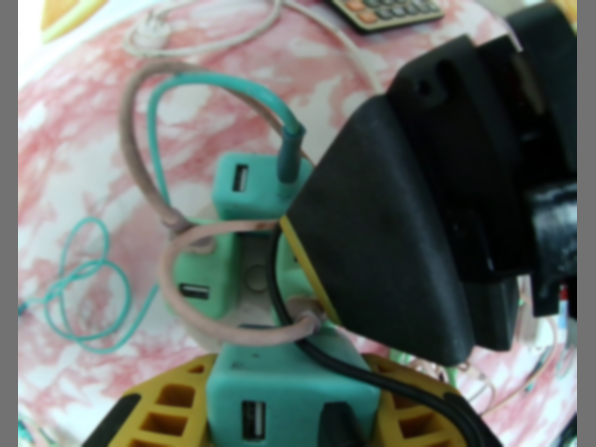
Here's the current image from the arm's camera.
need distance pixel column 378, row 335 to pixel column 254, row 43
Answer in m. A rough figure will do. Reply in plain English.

Between pixel column 378, row 335 and pixel column 254, row 43, the distance is 0.24 meters.

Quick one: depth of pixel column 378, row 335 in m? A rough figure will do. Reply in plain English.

Measured from the camera, pixel column 378, row 335 is 0.07 meters away.

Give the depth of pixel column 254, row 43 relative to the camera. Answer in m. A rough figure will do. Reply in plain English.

Pixel column 254, row 43 is at a depth of 0.22 meters.

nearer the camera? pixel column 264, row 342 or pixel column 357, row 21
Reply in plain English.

In the depth comparison of pixel column 264, row 342 and pixel column 357, row 21, the closer one is pixel column 264, row 342.

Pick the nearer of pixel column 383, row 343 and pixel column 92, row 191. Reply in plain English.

Between pixel column 383, row 343 and pixel column 92, row 191, the one closer to the camera is pixel column 383, row 343.

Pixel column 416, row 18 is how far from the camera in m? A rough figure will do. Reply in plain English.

Pixel column 416, row 18 has a depth from the camera of 0.23 meters.

